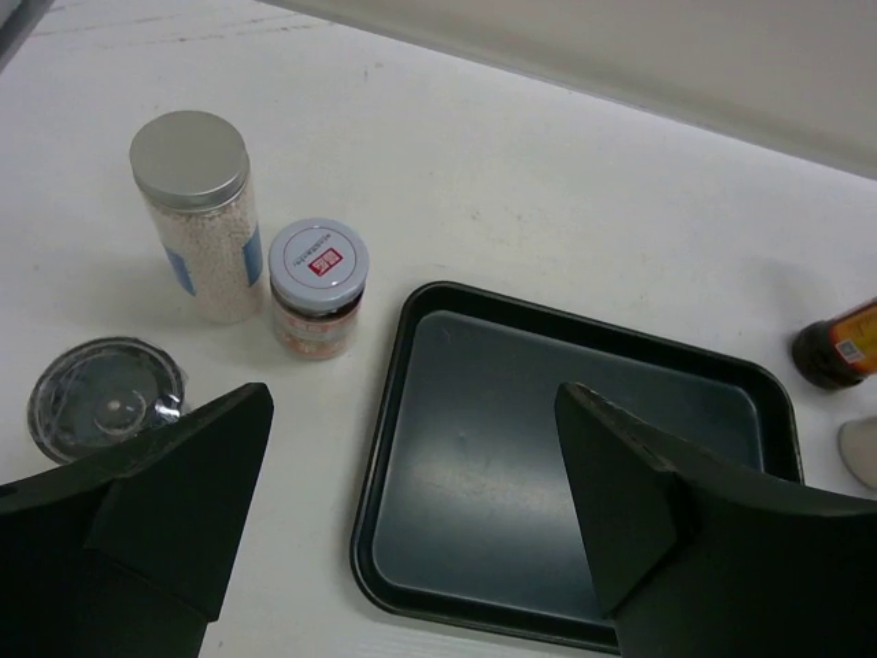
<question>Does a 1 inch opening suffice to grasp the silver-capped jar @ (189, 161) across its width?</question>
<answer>no</answer>
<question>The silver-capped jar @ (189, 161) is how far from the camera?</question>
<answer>approx. 10.8 inches</answer>
